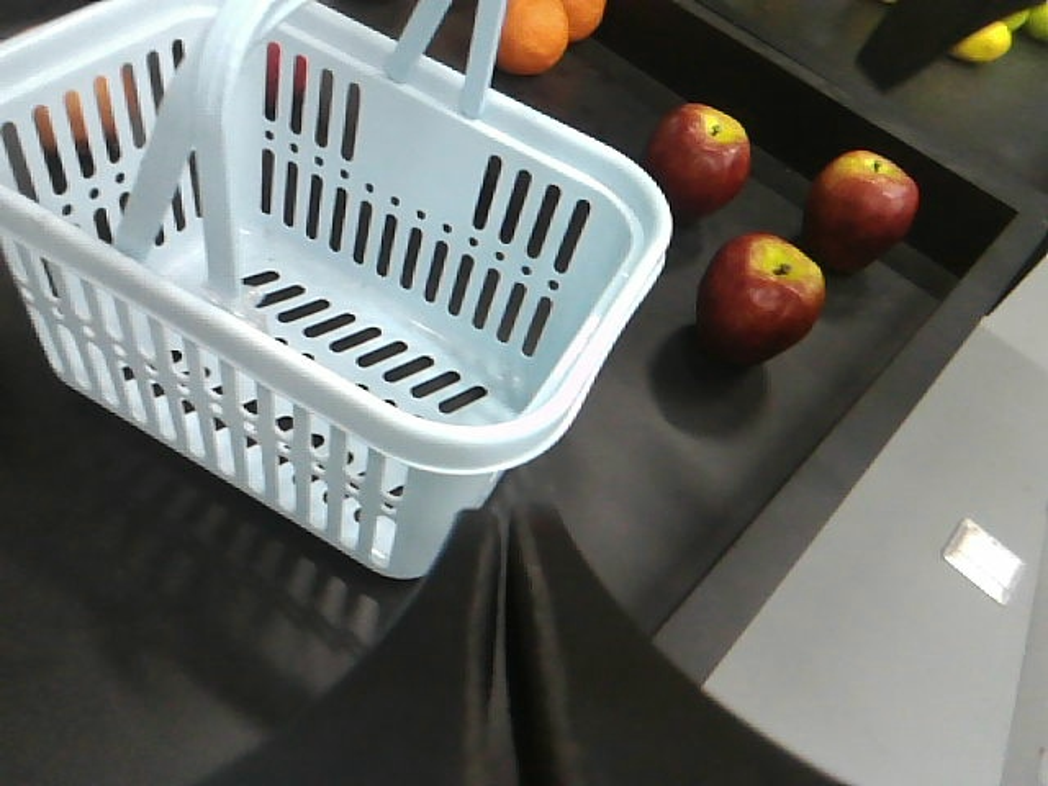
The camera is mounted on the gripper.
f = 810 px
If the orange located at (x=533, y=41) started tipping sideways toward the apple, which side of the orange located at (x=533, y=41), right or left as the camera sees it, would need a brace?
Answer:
Right.
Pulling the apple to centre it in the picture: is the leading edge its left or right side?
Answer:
Left.
